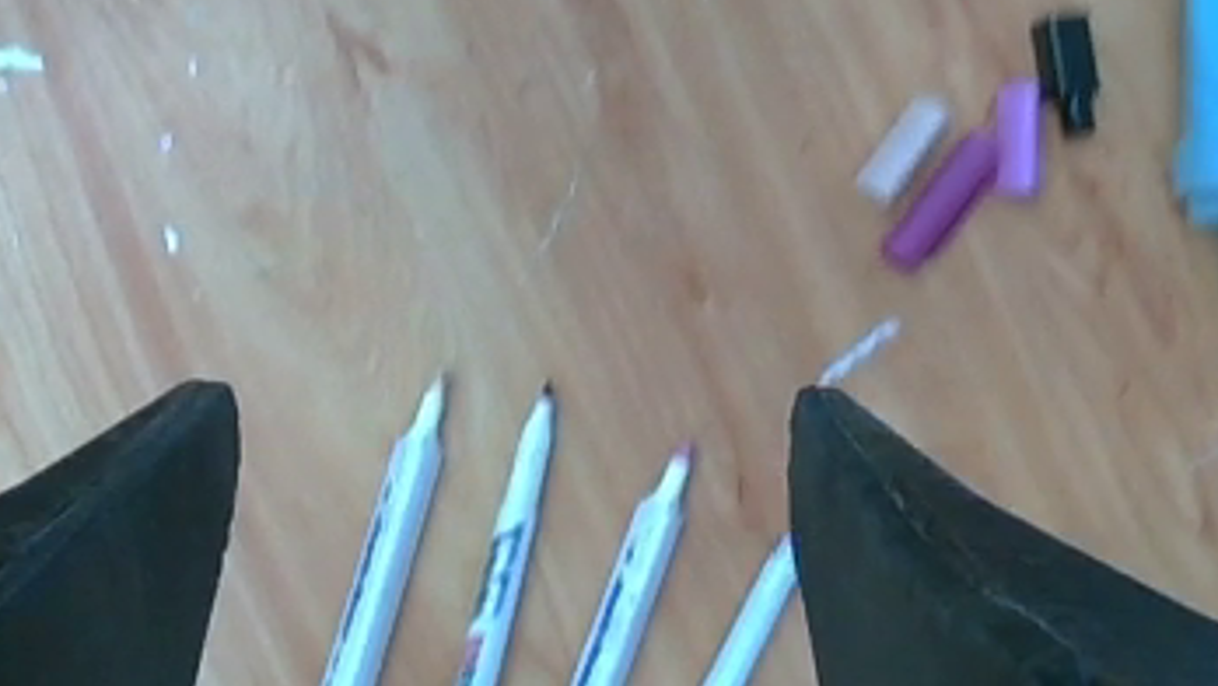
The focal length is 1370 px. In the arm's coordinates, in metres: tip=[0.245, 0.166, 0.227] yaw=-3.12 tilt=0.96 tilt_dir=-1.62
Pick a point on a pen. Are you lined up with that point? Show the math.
Pen: at (526, 481)
Spot straight below the gripper: (462, 389)
Error right in the image ≈ 0.016 m
Error up in the image ≈ -0.023 m
Image right, in the arm's axes = (cos(yaw), sin(yaw)) = (cos(-3.12), sin(-3.12)) = (-1.000, -0.022)
Image up, in the arm's axes = (-sin(yaw), cos(yaw)) = (0.022, -1.000)
Move = error right × image right + error up × image up = 0.016 × (-1.000, -0.022) + (-0.023) × (0.022, -1.000) = (-0.017, 0.023) m
Target = tip + move = (0.245, 0.166) + (-0.017, 0.023) = (0.228, 0.189) m
Length of the move = √((-0.017)² + 0.023²) = 0.029 m
Lined up (within 0.02 m)? 0.029 ≥ 0.02, so no
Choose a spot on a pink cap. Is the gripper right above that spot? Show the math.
Pink cap: at (1016, 103)
Spot straight below the gripper: (462, 389)
Error right in the image ≈ 0.150 m
Error up in the image ≈ 0.078 m
Image right, in the arm's axes = (cos(yaw), sin(yaw)) = (cos(-3.12), sin(-3.12)) = (-1.000, -0.022)
Image up, in the arm's axes = (-sin(yaw), cos(yaw)) = (0.022, -1.000)
Move = error right × image right + error up × image up = 0.150 × (-1.000, -0.022) + 0.078 × (0.022, -1.000) = (-0.148, -0.081) m
Target = tip + move = (0.245, 0.166) + (-0.148, -0.081) = (0.097, 0.085) m
Length of the move = √((-0.148)² + (-0.081)²) = 0.169 m
Lined up (within 0.02 m)? 0.169 ≥ 0.02, so no
